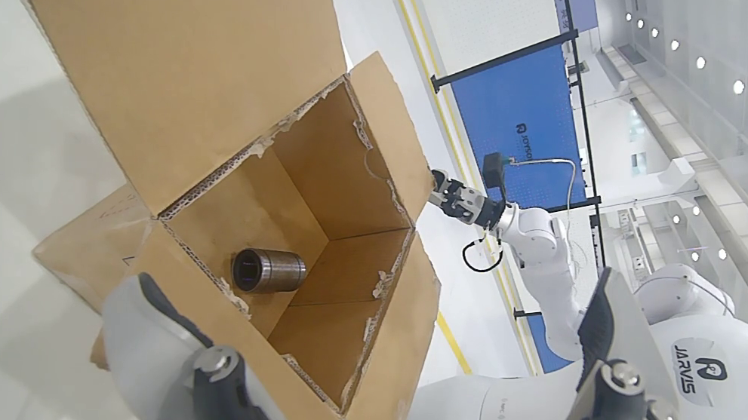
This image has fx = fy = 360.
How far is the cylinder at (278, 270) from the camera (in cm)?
40.9
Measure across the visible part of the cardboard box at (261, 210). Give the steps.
Real size: about 42.4 cm
Opposite edges: (70, 223), (426, 200)
Apparent size = sqrt((426 - 70)^2 + (223 - 200)^2) = 357 px
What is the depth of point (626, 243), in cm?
607.9
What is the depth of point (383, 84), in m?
0.495
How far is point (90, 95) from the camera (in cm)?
15.4
